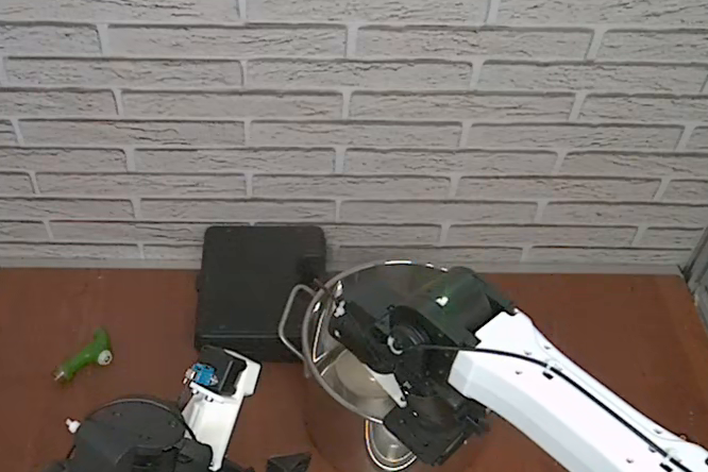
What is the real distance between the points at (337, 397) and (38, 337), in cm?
51.8
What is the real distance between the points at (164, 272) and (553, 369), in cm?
78.3
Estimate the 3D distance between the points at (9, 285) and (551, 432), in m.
0.938
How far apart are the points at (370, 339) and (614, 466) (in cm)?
23.0
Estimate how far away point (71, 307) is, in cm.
117.2
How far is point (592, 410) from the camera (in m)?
0.530
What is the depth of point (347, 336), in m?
0.681
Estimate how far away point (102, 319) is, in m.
1.150
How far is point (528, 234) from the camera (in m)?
1.223
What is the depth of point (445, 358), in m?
0.571
